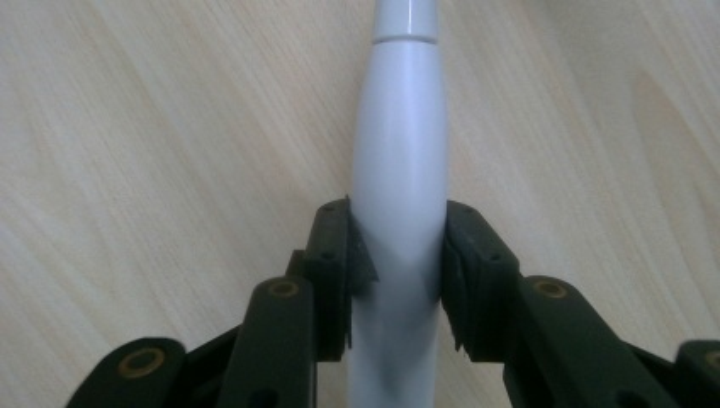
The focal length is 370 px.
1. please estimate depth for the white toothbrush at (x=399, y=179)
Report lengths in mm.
84
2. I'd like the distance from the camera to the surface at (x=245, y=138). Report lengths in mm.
128
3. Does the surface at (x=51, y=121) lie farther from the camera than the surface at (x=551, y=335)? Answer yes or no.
Yes
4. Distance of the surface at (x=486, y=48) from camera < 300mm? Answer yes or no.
Yes
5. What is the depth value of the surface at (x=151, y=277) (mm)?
129
